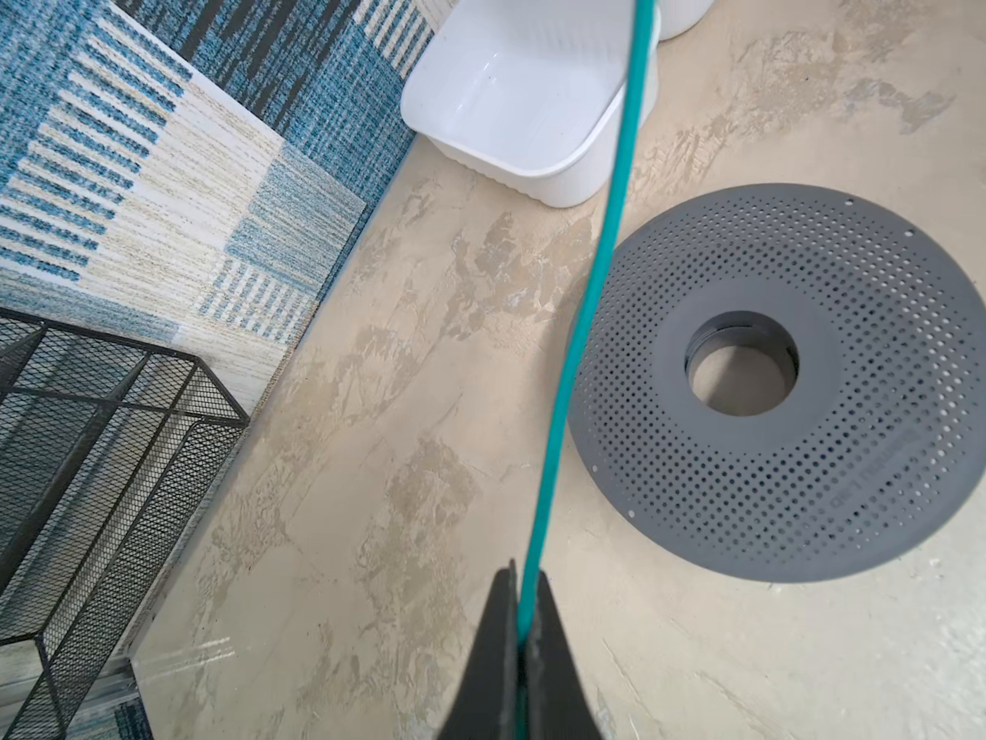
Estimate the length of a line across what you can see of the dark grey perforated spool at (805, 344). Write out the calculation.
Real span ≈ 19.2 cm
Endpoints: (736, 575), (850, 196)
Span in pixels = sqrt((850 - 736)^2 + (575 - 196)^2) = 396 px
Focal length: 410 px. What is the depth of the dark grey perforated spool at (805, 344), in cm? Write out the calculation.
Depth = focal length * real span / span in pixels = 410 * 19.2 / 396 = 19.9 cm
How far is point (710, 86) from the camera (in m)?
0.347
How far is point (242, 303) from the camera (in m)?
0.473
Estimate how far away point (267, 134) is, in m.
0.429
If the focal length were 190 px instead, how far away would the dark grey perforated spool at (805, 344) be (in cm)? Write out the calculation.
Depth = focal length * real span / span in pixels = 190 * 19.2 / 396 = 9.2 cm
